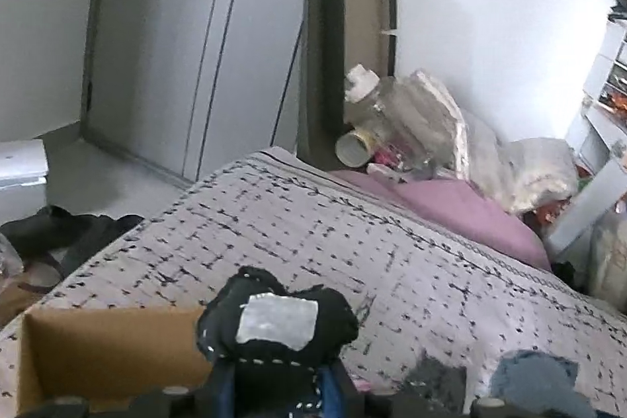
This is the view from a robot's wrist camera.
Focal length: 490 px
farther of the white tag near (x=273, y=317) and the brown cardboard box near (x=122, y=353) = brown cardboard box
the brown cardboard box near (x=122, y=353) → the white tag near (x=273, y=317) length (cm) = 20.9
